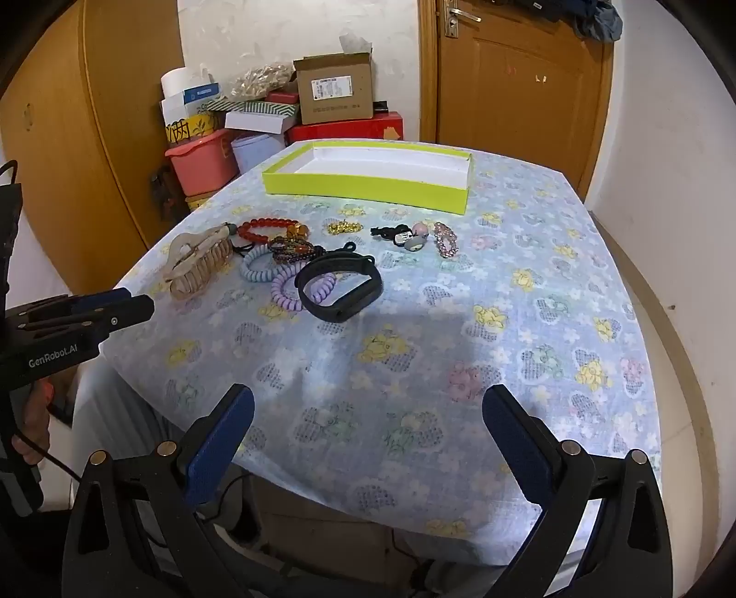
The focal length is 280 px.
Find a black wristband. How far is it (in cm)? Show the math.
Position in the image: (341, 260)
Edges: (302, 305), (374, 265)
Size in the image = sqrt((374 - 302)**2 + (305 - 265)**2) = 82 px
Physical size ~ 6.4 cm
Depth = focal length * physical size / size in the image = 280 * 6.4 / 82 = 21.9 cm
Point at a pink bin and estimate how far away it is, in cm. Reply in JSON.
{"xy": [205, 164], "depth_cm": 76.6}
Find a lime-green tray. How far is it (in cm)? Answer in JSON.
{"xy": [435, 196], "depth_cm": 29.4}
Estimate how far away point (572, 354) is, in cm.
17.1
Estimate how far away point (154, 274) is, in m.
0.27
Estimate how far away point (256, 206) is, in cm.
34.5
